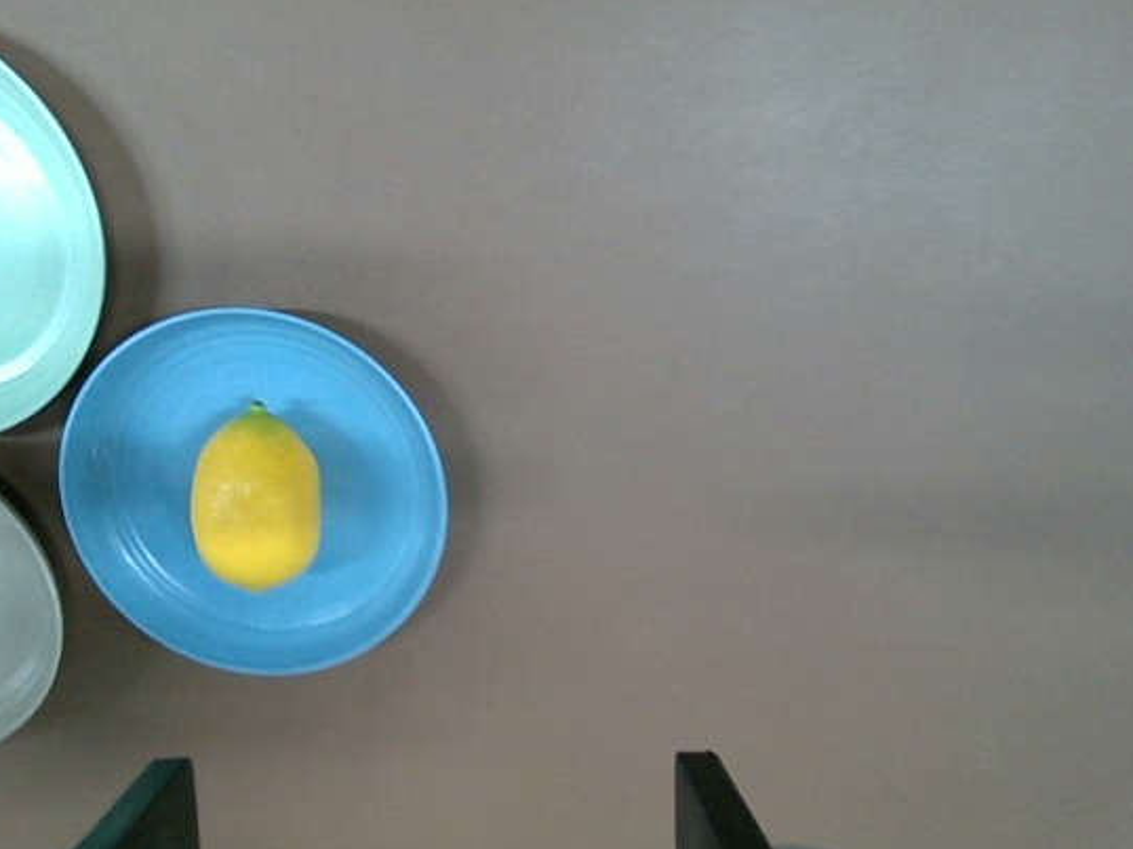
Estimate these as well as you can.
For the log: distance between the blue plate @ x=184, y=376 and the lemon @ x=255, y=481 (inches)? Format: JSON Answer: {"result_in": 3.1}
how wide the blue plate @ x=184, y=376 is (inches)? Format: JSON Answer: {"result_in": 7.7}
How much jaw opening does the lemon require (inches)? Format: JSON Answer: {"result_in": 2.2}
